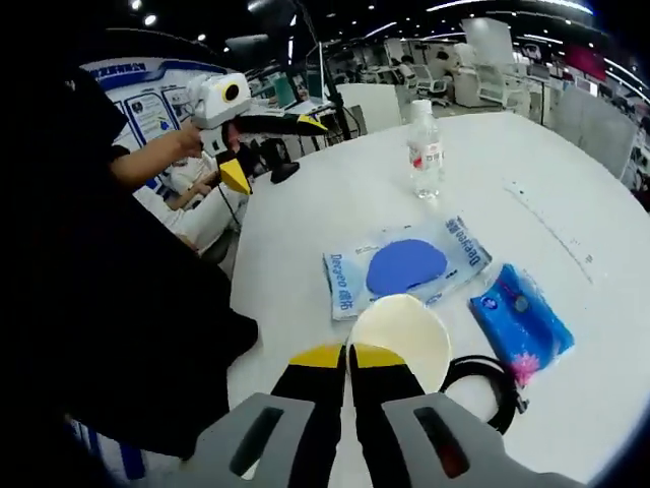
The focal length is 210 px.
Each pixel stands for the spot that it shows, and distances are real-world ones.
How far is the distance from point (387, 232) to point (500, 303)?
199 mm

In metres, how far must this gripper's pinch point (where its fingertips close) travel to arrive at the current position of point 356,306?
0.144

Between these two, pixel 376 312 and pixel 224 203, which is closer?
pixel 376 312

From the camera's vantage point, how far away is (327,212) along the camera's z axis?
1.415ft

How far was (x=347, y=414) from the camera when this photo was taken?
190 mm

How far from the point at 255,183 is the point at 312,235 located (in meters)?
0.406

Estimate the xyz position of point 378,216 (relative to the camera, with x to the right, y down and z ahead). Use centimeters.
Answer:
(6.2, -5.8, 38.7)

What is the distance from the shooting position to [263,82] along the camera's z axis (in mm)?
3454

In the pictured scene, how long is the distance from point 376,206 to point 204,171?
1904mm

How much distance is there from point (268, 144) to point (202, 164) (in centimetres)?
70.4

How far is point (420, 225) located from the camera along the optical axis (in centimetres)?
34.0

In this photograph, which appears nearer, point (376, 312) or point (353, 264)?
point (376, 312)

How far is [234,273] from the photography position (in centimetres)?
38.6

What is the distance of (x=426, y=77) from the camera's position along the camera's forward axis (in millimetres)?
2813

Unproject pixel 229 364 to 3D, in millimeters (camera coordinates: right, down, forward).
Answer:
(-174, 175, 255)

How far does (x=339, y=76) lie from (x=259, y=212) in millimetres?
5647

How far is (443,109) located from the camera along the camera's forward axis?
2905 mm

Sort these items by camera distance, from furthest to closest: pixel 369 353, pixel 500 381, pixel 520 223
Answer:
pixel 520 223 → pixel 500 381 → pixel 369 353

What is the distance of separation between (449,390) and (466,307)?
0.107 metres

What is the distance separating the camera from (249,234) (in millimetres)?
462

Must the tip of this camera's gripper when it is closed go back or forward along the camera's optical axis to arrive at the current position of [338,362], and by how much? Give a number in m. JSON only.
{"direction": "back", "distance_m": 0.037}

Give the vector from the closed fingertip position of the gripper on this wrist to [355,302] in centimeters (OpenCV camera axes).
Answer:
(0.4, 1.6, 14.8)

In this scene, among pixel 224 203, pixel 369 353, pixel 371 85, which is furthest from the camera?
pixel 371 85

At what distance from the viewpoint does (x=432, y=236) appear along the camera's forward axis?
30.9cm

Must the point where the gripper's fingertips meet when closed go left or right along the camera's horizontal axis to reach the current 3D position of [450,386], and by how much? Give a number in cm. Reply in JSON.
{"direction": "right", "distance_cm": 10.6}

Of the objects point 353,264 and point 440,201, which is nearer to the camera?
point 353,264

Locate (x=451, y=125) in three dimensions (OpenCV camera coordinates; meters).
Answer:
(0.383, -0.438, 0.609)
